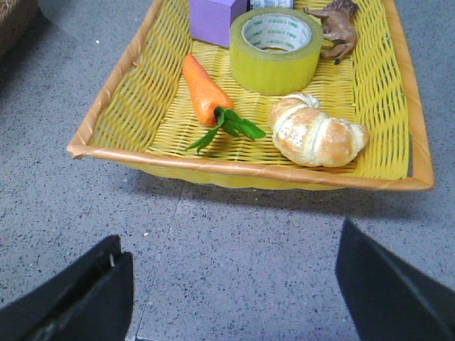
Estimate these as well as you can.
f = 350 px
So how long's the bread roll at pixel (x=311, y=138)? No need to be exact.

0.09 m

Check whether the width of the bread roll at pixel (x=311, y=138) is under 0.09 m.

yes

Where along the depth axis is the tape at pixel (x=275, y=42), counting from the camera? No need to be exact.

0.46 m

